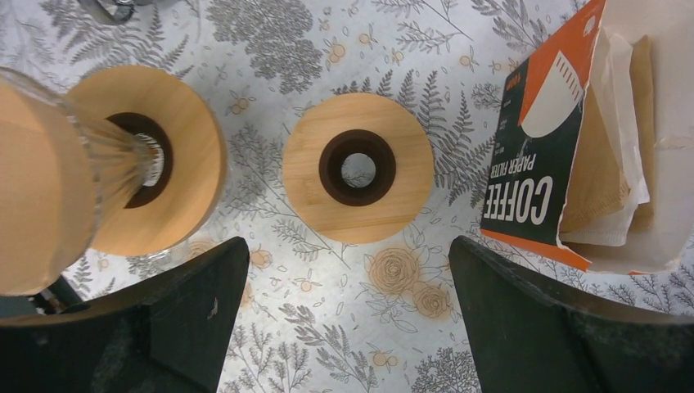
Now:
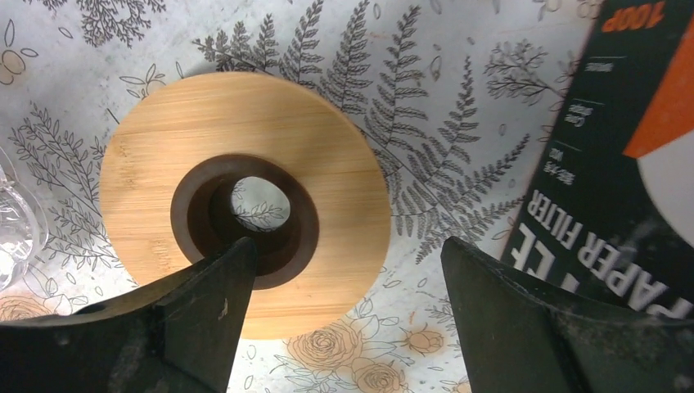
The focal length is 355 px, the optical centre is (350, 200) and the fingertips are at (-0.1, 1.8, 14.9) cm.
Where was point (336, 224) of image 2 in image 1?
[405, 165]
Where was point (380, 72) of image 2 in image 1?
[420, 100]
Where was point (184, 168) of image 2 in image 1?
[329, 137]
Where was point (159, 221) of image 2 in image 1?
[312, 167]
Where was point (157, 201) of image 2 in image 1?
[312, 156]
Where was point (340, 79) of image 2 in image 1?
[401, 104]
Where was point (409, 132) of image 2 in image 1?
[437, 128]
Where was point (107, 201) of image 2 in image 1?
[287, 157]
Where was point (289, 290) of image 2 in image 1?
[378, 207]
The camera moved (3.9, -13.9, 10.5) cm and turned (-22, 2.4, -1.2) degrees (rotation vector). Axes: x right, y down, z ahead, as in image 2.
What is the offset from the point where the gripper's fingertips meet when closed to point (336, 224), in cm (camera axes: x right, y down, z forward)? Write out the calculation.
Same point in image 1: (405, 165)
Lens distortion: small
With the camera's turn undone = (405, 165) rotated by (22, -2.4, 1.2) degrees = (398, 16)
Shift in y = 16 - 224 = -208 px
Pixels from centre = 16 - 200 = -184 px
Depth = (focal length * move down - pixels from centre * move ahead) / shift = (355 * (-13.9) - (-184) * 10.5) / (-208) = (-4934.5 - (-1932)) / (-208) = -3002.5 / (-208) = 14.4 cm
Right of the camera = (x - centre x) * depth / focal length = (336 - 350) * 14.4 / 355 = -0.6 cm
Down from the camera = (y - centre y) * depth / focal length = (224 - 200) * 14.4 / 355 = 1.0 cm
From the fingertips = (right, down, depth) - fingertips = (-0.6, 1.0, 14.4) - (-0.1, 1.8, 14.9) = (-0.5, -0.8, -0.5) cm
Between the fingers? yes
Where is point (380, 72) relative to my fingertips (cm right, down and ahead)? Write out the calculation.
Same point in image 1: (420, 100)
Lens distortion: small
With the camera's turn undone = (420, 100) rotated by (22, -2.4, 1.2) degrees = (422, -71)
Shift in y = -71 - 72 = -143 px
Pixels from centre = -71 - 200 = -271 px
Depth = (focal length * move down - pixels from centre * move ahead) / shift = (355 * (-13.9) - (-271) * 10.5) / (-143) = (-4934.5 - (-2845.5)) / (-143) = -2089 / (-143) = 14.6 cm
Right of the camera = (x - centre x) * depth / focal length = (380 - 350) * 14.6 / 355 = 1.2 cm
Down from the camera = (y - centre y) * depth / focal length = (72 - 200) * 14.6 / 355 = -5.3 cm
From the fingertips = (right, down, depth) - fingertips = (1.2, -5.3, 14.6) - (-0.1, 1.8, 14.9) = (1.3, -7.1, -0.3) cm
Between the fingers? no
